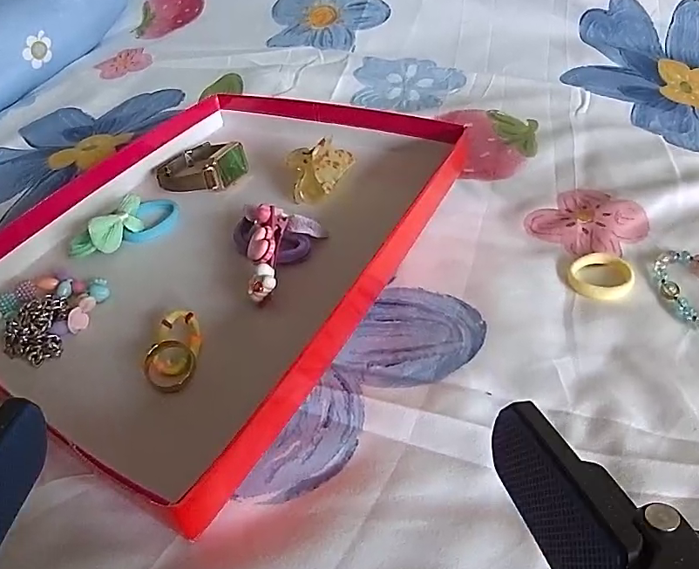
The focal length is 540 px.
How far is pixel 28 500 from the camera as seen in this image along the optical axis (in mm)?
167

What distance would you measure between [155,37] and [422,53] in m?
0.367

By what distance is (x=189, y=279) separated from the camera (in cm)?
27.4

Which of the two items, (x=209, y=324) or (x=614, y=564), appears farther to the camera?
(x=209, y=324)

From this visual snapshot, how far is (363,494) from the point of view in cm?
18.1

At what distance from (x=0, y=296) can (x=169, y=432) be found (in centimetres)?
15.6

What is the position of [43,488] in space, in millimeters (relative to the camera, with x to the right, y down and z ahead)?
(-114, 82, 172)

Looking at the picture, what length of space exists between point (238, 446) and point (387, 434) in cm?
6.2

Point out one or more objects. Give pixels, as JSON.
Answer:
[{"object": "yellow ring", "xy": [600, 277]}, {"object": "red-rimmed tray", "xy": [333, 311]}]

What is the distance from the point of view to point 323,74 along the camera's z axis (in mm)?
527

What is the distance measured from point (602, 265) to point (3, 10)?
2.391 ft

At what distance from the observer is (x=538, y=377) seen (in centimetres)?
21.9

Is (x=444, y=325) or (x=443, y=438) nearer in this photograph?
(x=443, y=438)

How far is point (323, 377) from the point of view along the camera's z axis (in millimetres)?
225

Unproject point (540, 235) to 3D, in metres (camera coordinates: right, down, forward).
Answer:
(0.120, -0.029, 0.319)

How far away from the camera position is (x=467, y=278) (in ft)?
0.896

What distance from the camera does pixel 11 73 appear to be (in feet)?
1.779

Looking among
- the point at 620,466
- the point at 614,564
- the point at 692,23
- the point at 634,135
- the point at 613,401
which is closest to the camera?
the point at 614,564
